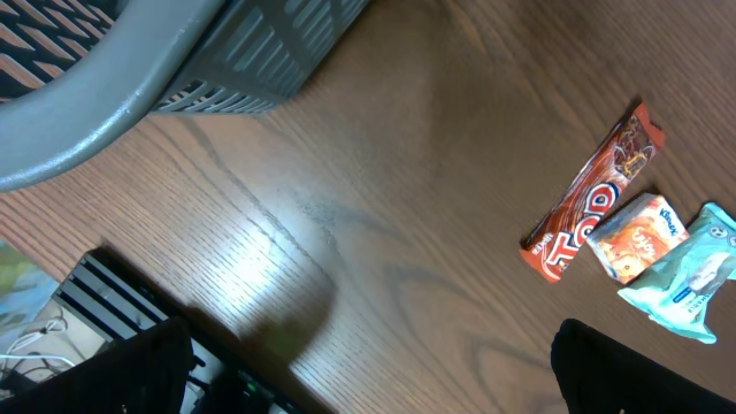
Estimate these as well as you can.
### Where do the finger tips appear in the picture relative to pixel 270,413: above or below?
above

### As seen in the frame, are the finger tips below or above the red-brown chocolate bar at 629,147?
below

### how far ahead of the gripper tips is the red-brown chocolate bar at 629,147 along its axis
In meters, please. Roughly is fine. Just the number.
0.25

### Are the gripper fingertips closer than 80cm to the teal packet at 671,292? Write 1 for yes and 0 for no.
1

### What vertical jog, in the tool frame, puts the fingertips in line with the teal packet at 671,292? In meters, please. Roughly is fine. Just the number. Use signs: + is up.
-0.15

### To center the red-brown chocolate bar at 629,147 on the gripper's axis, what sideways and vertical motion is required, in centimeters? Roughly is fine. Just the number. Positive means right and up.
23, -3

